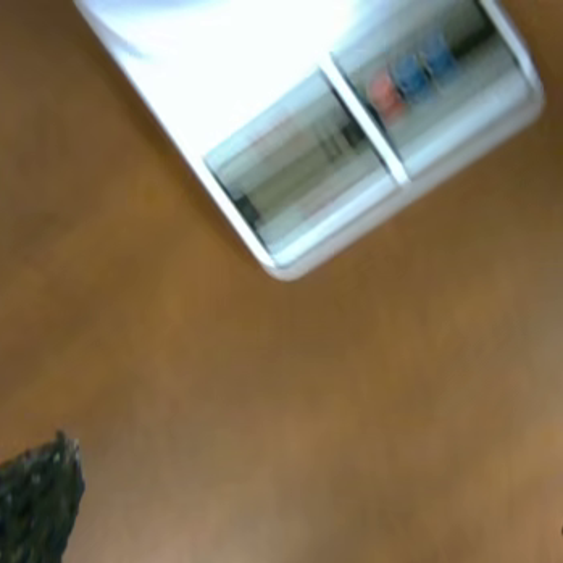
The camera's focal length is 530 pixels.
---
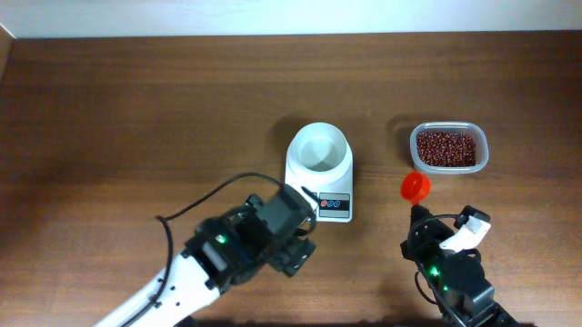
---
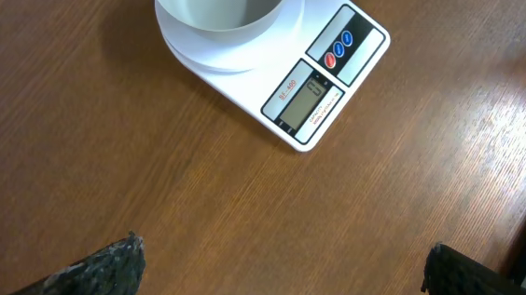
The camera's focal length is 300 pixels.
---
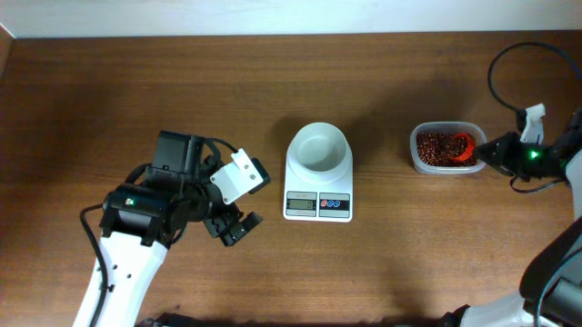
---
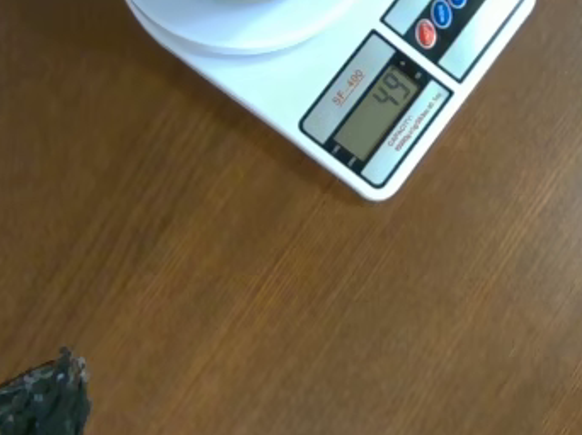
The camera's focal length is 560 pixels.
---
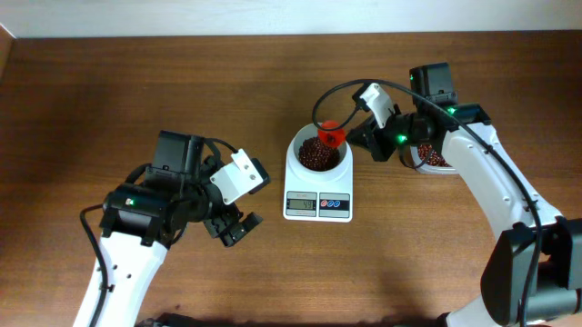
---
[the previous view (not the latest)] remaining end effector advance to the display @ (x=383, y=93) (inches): 9
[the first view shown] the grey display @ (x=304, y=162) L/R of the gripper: left
